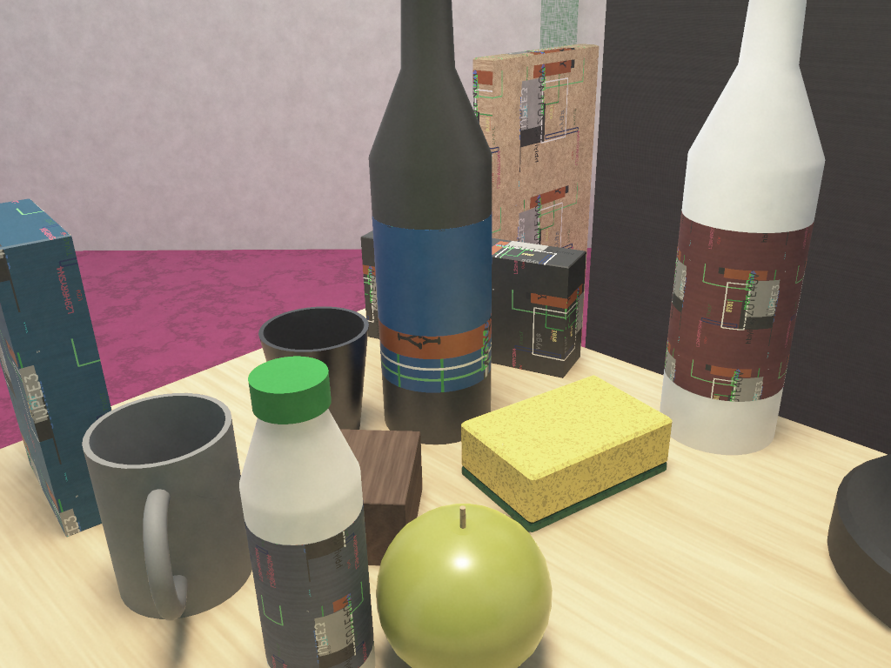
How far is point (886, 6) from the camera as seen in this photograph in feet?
2.315

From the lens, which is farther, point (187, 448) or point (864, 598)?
point (187, 448)

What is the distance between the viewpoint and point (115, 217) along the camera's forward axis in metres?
3.825

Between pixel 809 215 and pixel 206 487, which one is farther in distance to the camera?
pixel 809 215

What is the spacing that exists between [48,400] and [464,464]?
0.238 meters

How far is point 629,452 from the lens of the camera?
1.525 feet

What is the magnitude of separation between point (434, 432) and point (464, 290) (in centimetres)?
10.2

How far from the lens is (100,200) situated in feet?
12.435

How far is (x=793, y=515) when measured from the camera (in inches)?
17.80

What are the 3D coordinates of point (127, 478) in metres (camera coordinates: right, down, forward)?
(-0.143, 0.065, 0.353)

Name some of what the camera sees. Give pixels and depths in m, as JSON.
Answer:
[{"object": "mug", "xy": [175, 491], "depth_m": 0.361}, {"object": "bottle", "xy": [305, 523], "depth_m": 0.297}]

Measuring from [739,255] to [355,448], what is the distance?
248 millimetres

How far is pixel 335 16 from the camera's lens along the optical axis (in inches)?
133.67

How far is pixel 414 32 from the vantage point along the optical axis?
44.0 centimetres

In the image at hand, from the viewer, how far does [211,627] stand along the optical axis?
38.3 cm

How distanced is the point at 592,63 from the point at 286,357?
227.7cm

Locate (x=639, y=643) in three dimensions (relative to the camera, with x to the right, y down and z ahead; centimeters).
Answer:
(9.1, 14.6, 36.9)

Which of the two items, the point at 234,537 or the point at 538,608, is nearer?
the point at 538,608
